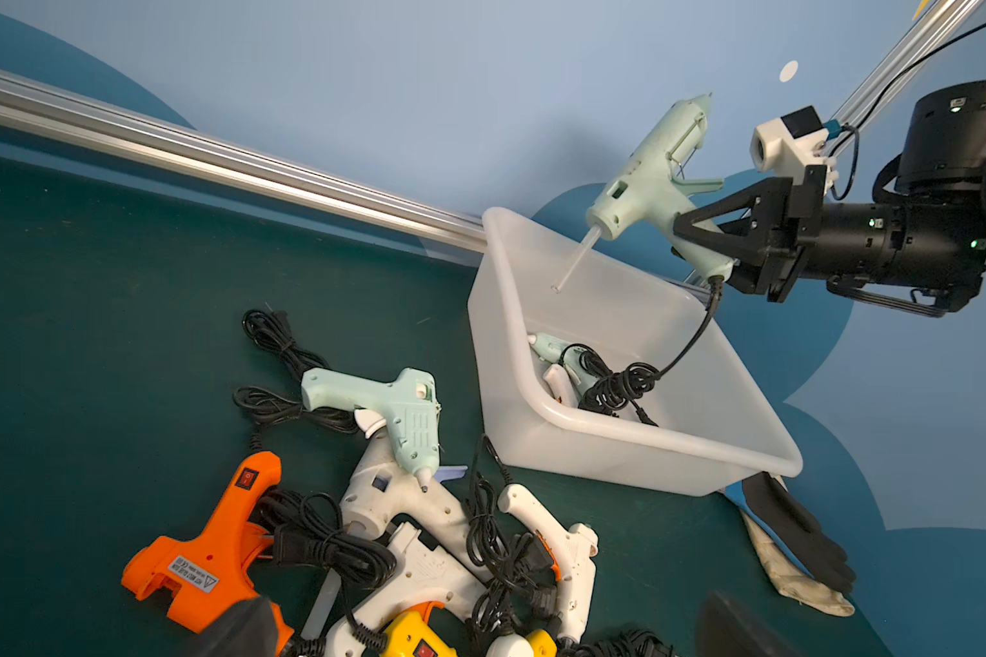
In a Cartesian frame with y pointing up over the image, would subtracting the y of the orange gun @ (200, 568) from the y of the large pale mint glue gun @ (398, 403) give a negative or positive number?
positive
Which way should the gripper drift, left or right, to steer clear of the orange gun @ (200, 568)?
right
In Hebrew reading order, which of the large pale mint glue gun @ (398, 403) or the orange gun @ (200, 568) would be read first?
the large pale mint glue gun
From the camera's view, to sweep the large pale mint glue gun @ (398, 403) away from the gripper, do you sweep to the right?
no
